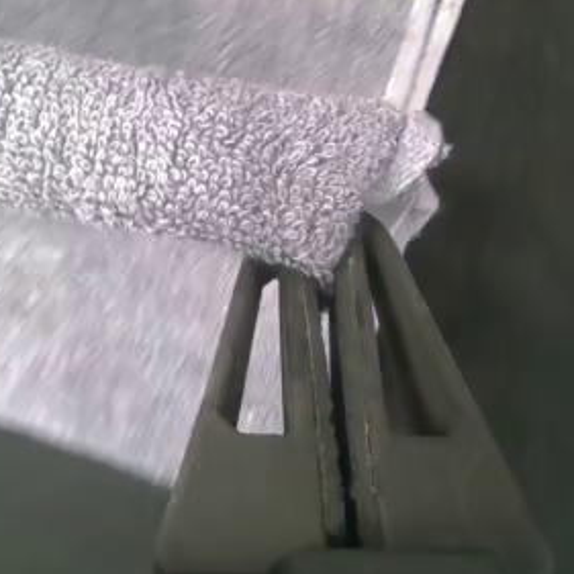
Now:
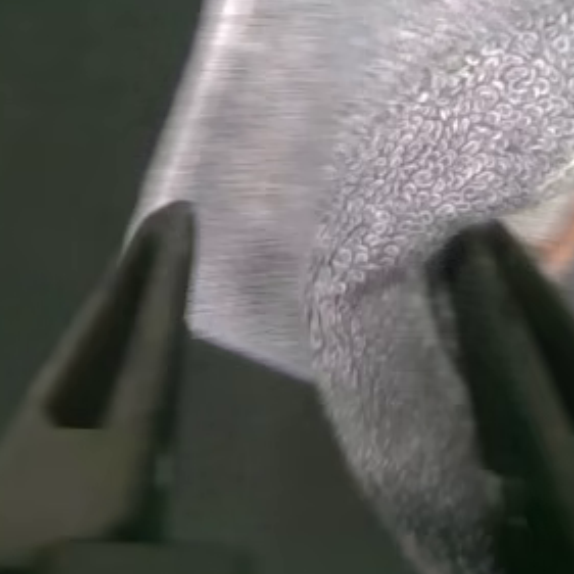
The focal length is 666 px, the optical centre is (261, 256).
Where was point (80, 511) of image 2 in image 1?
on the gripper
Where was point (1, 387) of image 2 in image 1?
out of view
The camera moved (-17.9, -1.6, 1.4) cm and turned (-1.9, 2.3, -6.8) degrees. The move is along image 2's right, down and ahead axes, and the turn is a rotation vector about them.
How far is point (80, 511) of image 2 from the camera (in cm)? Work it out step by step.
Same point in image 1: it moves with the camera, so can't triangulate
Depth by eye ≈ 7.2 cm
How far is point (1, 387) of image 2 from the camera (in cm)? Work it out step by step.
Same point in image 1: out of view, so can't triangulate
Depth by eye ≈ 19.7 cm
